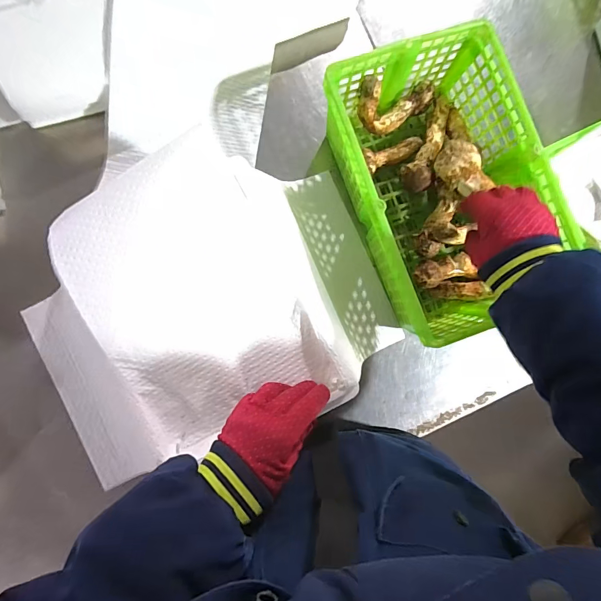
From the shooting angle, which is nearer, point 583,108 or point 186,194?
point 186,194

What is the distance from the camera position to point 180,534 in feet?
0.866

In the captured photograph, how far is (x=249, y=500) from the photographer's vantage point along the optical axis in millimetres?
306

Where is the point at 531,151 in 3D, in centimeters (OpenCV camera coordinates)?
(27.3, -17.7, 43.3)

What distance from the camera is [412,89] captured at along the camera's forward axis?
49.2 cm

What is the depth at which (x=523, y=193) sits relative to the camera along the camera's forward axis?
37.8 centimetres

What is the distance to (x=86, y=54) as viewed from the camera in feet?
1.557

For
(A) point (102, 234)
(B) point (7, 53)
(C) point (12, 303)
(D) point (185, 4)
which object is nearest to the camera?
(A) point (102, 234)

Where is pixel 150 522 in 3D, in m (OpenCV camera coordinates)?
(-0.107, 0.159, 0.261)

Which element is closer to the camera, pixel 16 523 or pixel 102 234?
pixel 102 234

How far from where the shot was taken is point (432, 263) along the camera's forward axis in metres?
0.476

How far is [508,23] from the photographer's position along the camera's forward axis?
1.833ft

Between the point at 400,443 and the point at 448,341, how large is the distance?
13.6 centimetres

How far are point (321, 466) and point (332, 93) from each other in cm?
40.6

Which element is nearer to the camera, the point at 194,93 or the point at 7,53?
the point at 7,53

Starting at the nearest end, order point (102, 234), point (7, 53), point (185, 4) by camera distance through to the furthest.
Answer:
point (102, 234) → point (7, 53) → point (185, 4)

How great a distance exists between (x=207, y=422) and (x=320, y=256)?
255mm

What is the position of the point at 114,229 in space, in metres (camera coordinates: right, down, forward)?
(-0.190, -0.073, 0.373)

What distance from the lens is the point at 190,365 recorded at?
38.3 centimetres

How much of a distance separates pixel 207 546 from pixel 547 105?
724 mm

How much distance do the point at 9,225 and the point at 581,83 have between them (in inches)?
34.84

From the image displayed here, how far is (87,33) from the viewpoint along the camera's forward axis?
1.525 feet

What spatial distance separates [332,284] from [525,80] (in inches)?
17.47
